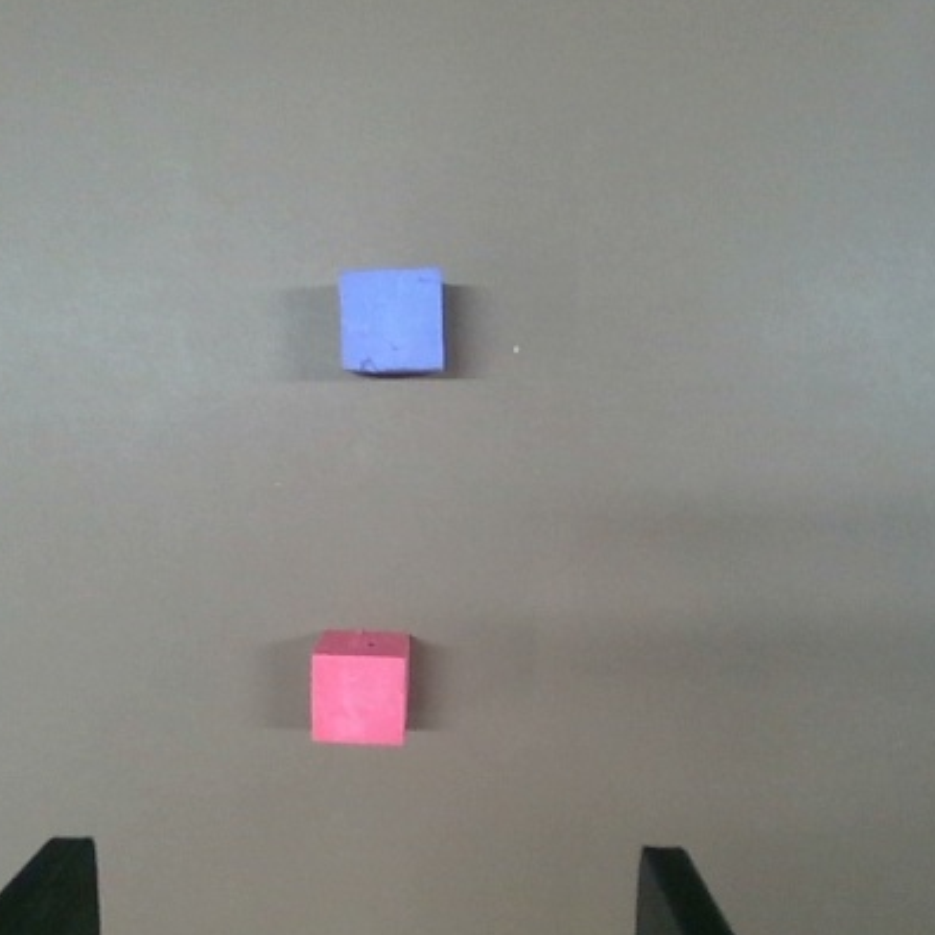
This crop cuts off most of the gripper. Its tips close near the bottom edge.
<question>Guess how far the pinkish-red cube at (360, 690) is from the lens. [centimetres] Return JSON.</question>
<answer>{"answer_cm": 59.0}</answer>
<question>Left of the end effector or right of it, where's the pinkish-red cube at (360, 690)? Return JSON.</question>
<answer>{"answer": "left"}</answer>
